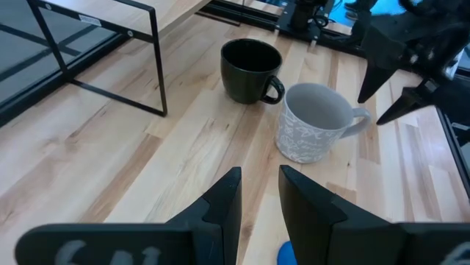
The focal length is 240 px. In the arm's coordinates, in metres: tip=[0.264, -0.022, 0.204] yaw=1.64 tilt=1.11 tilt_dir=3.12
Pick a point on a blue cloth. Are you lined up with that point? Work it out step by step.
Blue cloth: pixel (286, 252)
Where the gripper would land if lowered vertically: below the image
Gap right in the image: about 0.088 m
Gap up in the image: about 0.034 m
Image right, in the arm's axes = (cos(yaw), sin(yaw)) = (cos(1.64), sin(1.64)) = (-0.069, 0.998)
Image up, in the arm's axes = (-sin(yaw), cos(yaw)) = (-0.998, -0.069)
Move = gap right * image right + gap up * image up = 0.088 * (-0.069, 0.998) + 0.034 * (-0.998, -0.069) = (-0.040, 0.085) m
Goal = tip + move = (0.264, -0.022) + (-0.040, 0.085) = (0.224, 0.063) m
Length of the move = sqrt((-0.040)^2 + 0.085^2) = 0.094 m
Lined up (within 0.02 m)? 0.094 >= 0.02, so no
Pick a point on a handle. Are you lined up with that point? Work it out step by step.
Handle: pixel (275, 82)
Where the gripper would land if lowered vertically: below the image
Gap right in the image: about 0.079 m
Gap up in the image: about 0.292 m
Image right, in the arm's axes = (cos(yaw), sin(yaw)) = (cos(1.64), sin(1.64)) = (-0.069, 0.998)
Image up, in the arm's axes = (-sin(yaw), cos(yaw)) = (-0.998, -0.069)
Move = gap right * image right + gap up * image up = 0.079 * (-0.069, 0.998) + 0.292 * (-0.998, -0.069) = (-0.297, 0.059) m
Goal = tip + move = (0.264, -0.022) + (-0.297, 0.059) = (-0.033, 0.037) m
Length of the move = sqrt((-0.297)^2 + 0.059^2) = 0.303 m
Lined up (within 0.02 m)? 0.303 >= 0.02, so no
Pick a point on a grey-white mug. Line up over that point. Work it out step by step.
Grey-white mug: pixel (319, 114)
Where the gripper would land if lowered vertically: below the image
Gap right in the image: about 0.156 m
Gap up in the image: about 0.241 m
Image right, in the arm's axes = (cos(yaw), sin(yaw)) = (cos(1.64), sin(1.64)) = (-0.069, 0.998)
Image up, in the arm's axes = (-sin(yaw), cos(yaw)) = (-0.998, -0.069)
Move = gap right * image right + gap up * image up = 0.156 * (-0.069, 0.998) + 0.241 * (-0.998, -0.069) = (-0.251, 0.139) m
Goal = tip + move = (0.264, -0.022) + (-0.251, 0.139) = (0.013, 0.117) m
Length of the move = sqrt((-0.251)^2 + 0.139^2) = 0.287 m
Lined up already (within 0.02 m)? 0.287 >= 0.02, so no
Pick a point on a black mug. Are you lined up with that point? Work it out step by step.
Black mug: pixel (252, 59)
Where the gripper would land if lowered vertically: below the image
Gap right in the image: about 0.044 m
Gap up in the image: about 0.375 m
Image right, in the arm's axes = (cos(yaw), sin(yaw)) = (cos(1.64), sin(1.64)) = (-0.069, 0.998)
Image up, in the arm's axes = (-sin(yaw), cos(yaw)) = (-0.998, -0.069)
Move = gap right * image right + gap up * image up = 0.044 * (-0.069, 0.998) + 0.375 * (-0.998, -0.069) = (-0.377, 0.018) m
Goal = tip + move = (0.264, -0.022) + (-0.377, 0.018) = (-0.113, -0.004) m
Length of the move = sqrt((-0.377)^2 + 0.018^2) = 0.377 m
Lined up (within 0.02 m)? 0.377 >= 0.02, so no
